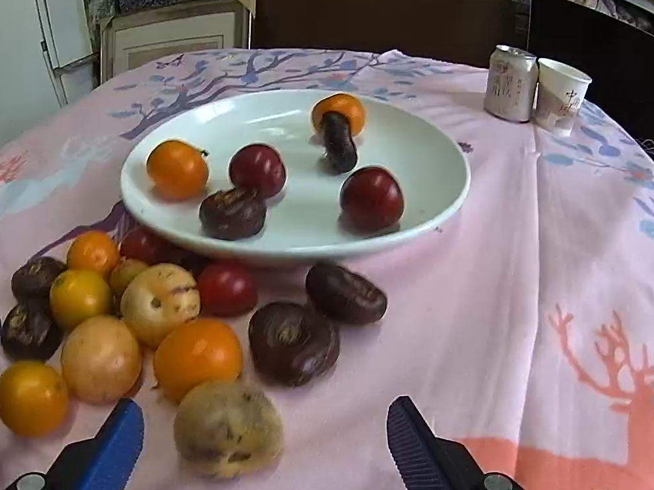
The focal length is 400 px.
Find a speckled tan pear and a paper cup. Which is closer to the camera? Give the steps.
Speckled tan pear: pixel (229, 429), depth ~ 13.6 cm
Paper cup: pixel (561, 96), depth ~ 33.3 cm
Depths: 13.6 < 33.3
Answer: speckled tan pear
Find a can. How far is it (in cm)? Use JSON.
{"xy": [512, 81], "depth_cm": 36.1}
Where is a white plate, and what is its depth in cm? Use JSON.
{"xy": [448, 166], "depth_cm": 26.6}
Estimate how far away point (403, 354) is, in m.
0.190
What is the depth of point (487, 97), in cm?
41.0
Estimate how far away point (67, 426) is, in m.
0.173
